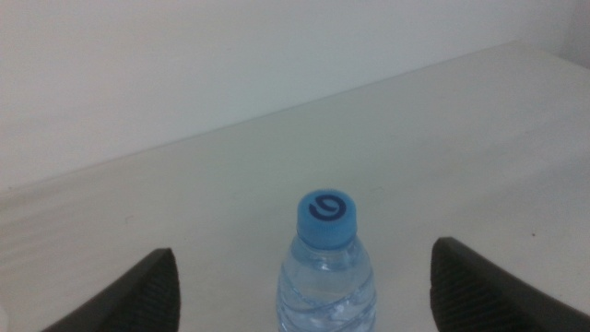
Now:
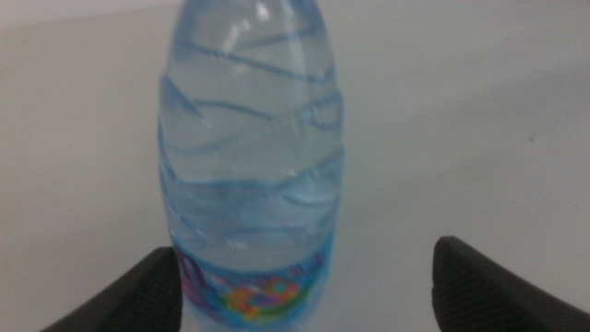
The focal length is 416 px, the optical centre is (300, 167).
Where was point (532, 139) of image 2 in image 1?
[543, 227]
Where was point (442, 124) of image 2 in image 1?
[469, 216]
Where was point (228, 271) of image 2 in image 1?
out of view
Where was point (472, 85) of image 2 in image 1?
[496, 173]
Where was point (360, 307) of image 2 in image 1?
out of view
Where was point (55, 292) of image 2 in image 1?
out of view
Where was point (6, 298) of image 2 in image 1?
out of view
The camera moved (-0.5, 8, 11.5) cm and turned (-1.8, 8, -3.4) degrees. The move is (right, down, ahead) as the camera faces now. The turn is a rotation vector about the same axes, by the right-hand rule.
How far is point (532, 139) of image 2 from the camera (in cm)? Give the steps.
In image 1: (543, 227)
Lens distortion: small
Without the rotation = (543, 227) rotated by (1.8, -8, 3.4) degrees = (466, 222)
Shift in y = 222 - 139 = 83 px
Pixels from centre = 222 - 167 = 55 px
Depth = (focal length * move down - pixels from centre * move ahead) / shift = (416 * 8 - 55 * 11.5) / 83 = (3328 - 632.5) / 83 = 2695.5 / 83 = 32.5 cm
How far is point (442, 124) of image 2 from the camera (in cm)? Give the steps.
In image 1: (469, 216)
Lens distortion: small
Without the rotation = (469, 216) rotated by (1.8, -8, 3.4) degrees = (402, 209)
Shift in y = 209 - 124 = 85 px
Pixels from centre = 209 - 167 = 42 px
Depth = (focal length * move down - pixels from centre * move ahead) / shift = (416 * 8 - 42 * 11.5) / 85 = (3328 - 483) / 85 = 2845 / 85 = 33.5 cm
